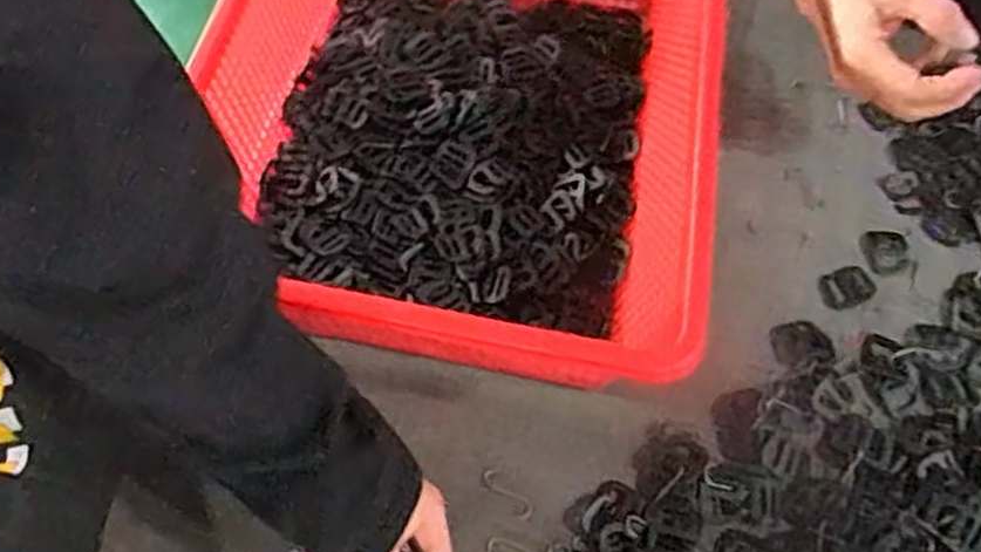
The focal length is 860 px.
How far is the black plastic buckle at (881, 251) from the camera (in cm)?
59.0
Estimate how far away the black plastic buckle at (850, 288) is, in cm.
57.6
